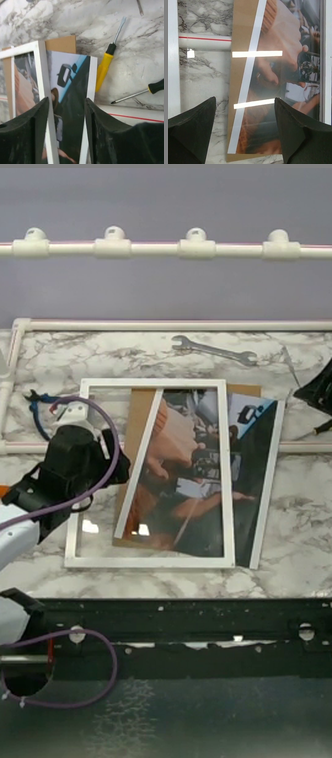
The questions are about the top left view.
Give the straight-line distance between the yellow screwdriver at (107, 65) and the tool tip. In cm, please. Roughly is fine. Just the number. Answer: 14
